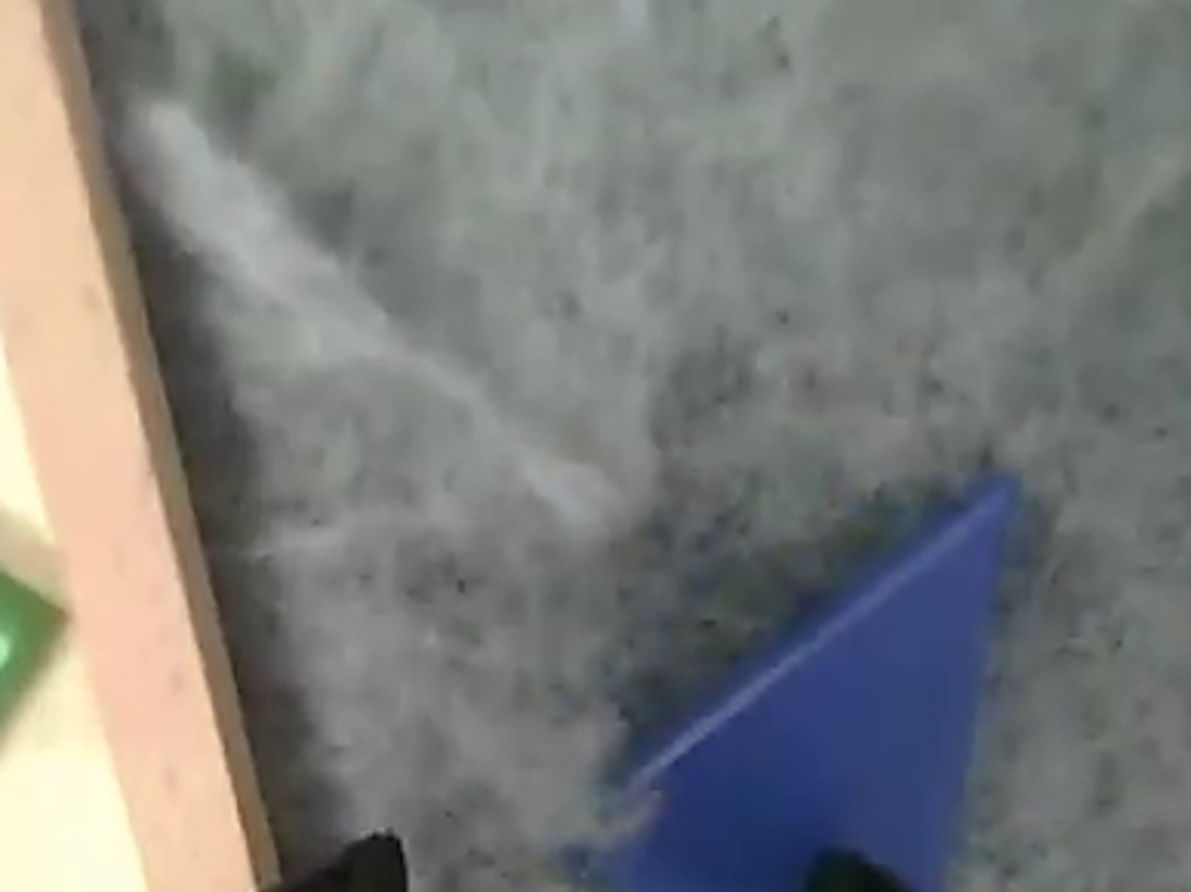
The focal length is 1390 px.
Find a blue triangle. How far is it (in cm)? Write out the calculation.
Pixel: (838, 764)
Opposite edges: (770, 649), (955, 834)
Span in pixels = sqrt((955 - 770)^2 + (834 - 649)^2) = 262 px
True span ≈ 2.5 cm
Distance = focal length * true span / span in pixels = 1390 * 2.5 / 262 = 13.3 cm
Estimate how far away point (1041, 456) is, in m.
0.121
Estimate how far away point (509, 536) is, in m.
0.125
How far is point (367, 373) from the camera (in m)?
0.121
